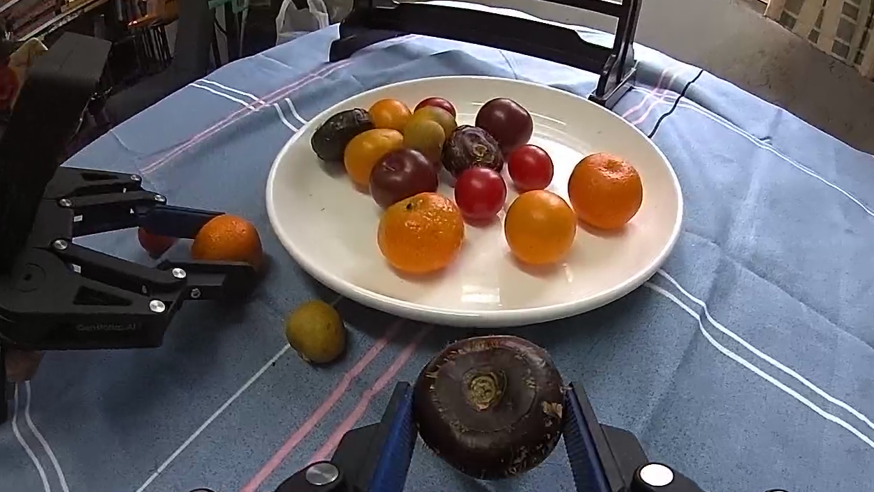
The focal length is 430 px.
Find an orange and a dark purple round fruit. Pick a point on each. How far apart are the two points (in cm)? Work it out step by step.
Orange: at (420, 233), depth ≈ 20.0 cm
Dark purple round fruit: at (404, 173), depth ≈ 22.5 cm
Difference across the image ≈ 3.9 cm
Depth difference = 22.5 - 20.0 = 2.5 cm
Straight-line distance = √(difference across the image² + depth difference²) = √(3.9² + 2.5²) = 4.6 cm
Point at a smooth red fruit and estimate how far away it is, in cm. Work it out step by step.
Position in the image: (478, 192)
Edges: (480, 167), (480, 221)
Size in the image = 221 - 167 = 54 px
True size ≈ 3.1 cm
Distance = focal length · true size / size in the image = 430 · 3.1 / 54 = 24.7 cm
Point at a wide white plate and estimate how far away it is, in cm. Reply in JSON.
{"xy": [323, 221], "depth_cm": 24.1}
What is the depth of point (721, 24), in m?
0.783
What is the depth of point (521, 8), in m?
1.047
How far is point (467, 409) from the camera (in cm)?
10.8
